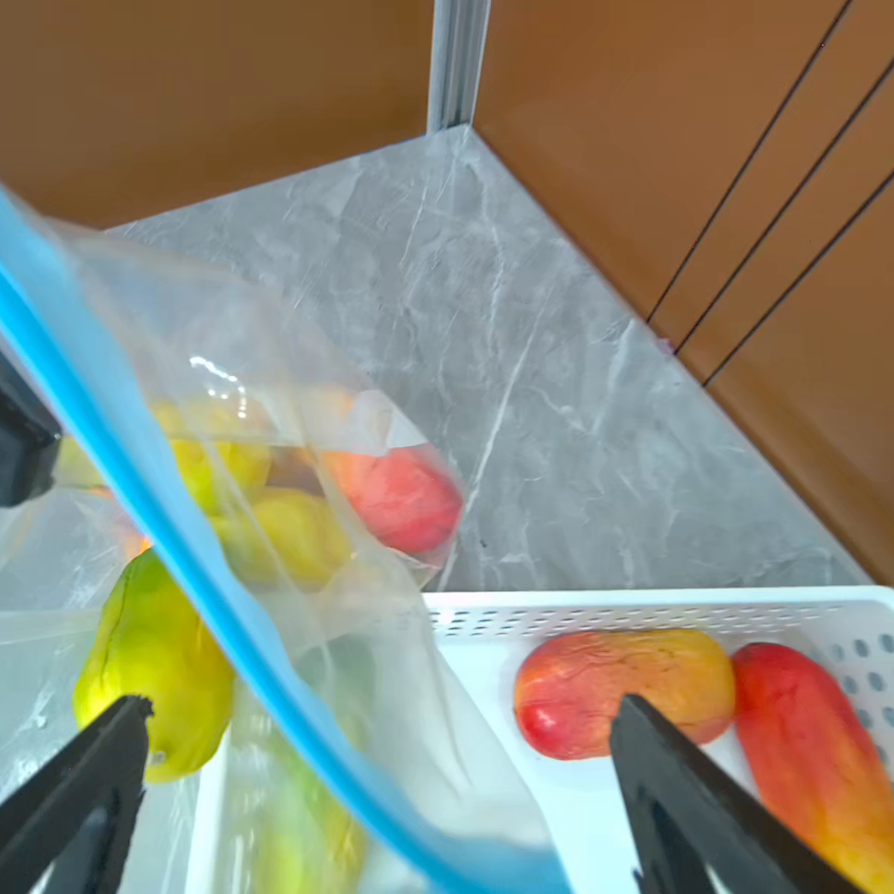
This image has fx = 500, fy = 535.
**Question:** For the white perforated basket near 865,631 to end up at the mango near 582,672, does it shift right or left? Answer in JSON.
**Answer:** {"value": "left"}

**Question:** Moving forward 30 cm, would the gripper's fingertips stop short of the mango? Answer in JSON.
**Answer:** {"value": false}

